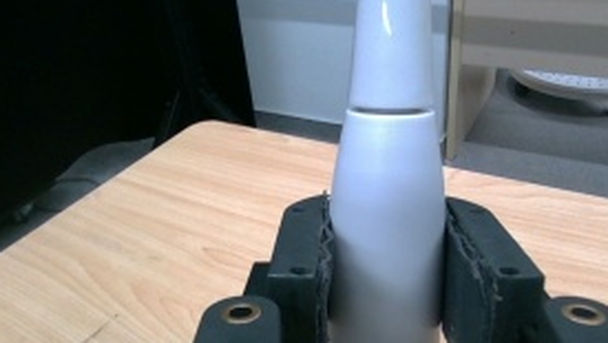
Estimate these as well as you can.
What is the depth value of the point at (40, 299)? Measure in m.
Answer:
0.366 m.
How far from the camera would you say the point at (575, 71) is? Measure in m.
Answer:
1.211 m.
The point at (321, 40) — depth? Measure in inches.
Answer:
61.0 in.
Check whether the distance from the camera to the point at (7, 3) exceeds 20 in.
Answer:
Yes.
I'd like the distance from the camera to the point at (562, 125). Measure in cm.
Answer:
161.3 cm.
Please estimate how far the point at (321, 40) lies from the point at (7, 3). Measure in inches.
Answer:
33.0 in.
